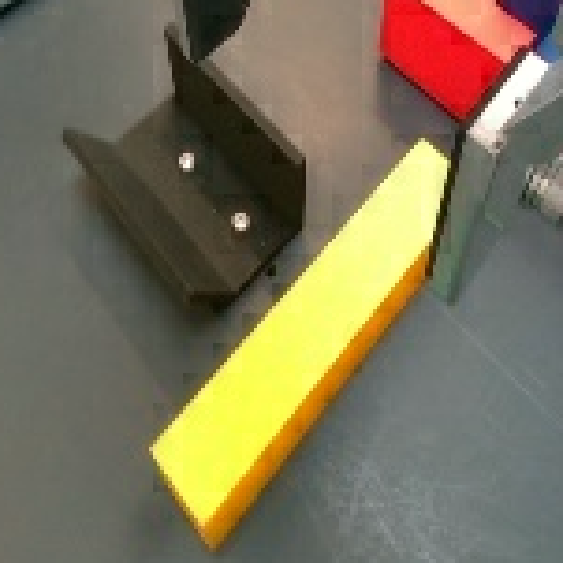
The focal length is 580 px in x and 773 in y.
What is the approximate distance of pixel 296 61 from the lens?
419 mm

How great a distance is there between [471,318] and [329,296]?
91 mm

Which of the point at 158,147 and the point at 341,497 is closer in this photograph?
the point at 341,497

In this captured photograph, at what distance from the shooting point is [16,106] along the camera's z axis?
15.99 inches

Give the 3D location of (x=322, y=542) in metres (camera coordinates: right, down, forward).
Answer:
(0.020, 0.095, 0.285)

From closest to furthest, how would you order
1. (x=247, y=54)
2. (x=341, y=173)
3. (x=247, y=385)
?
(x=247, y=385)
(x=341, y=173)
(x=247, y=54)

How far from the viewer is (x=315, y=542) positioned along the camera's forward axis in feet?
0.935

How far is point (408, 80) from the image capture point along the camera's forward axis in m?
0.409

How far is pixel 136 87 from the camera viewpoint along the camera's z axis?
0.411 metres

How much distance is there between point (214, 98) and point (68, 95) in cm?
12.6

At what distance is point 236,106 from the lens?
1.100ft

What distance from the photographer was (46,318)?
13.28 inches

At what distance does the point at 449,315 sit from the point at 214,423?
14.5 centimetres

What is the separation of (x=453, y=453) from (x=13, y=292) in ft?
0.848

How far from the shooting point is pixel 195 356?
32.6cm

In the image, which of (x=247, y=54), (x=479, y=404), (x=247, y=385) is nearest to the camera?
(x=247, y=385)

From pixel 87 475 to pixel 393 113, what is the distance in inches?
10.10

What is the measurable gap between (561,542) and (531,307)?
9.9cm

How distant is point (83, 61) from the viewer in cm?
42.3

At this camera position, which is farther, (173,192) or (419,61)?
(419,61)

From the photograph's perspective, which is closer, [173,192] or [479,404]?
[479,404]

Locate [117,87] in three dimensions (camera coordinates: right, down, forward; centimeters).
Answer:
(-11.6, -10.4, 41.2)

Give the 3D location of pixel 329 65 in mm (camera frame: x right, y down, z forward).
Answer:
(35, -118, 416)
